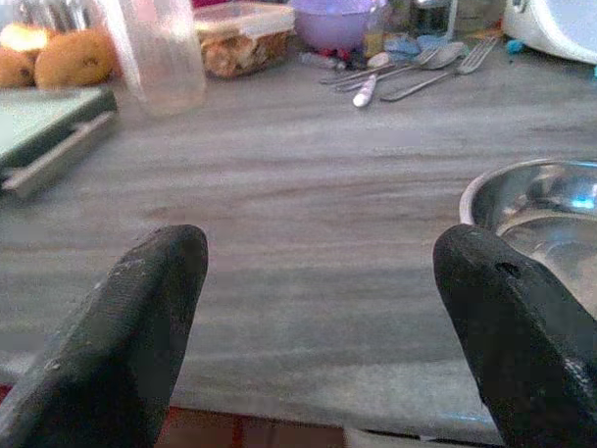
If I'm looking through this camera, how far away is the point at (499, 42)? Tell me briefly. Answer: About 511 mm from the camera.
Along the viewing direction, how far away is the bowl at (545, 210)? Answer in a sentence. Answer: I'd say 219 mm.
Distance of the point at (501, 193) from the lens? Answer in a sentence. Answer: The camera is 215 mm from the point at (501, 193).
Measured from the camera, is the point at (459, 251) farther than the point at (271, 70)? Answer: nope
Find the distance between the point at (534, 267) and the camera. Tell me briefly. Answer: 71 mm, roughly.
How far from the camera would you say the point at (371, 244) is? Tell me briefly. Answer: Around 210 mm.
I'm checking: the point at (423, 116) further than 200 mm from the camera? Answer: yep
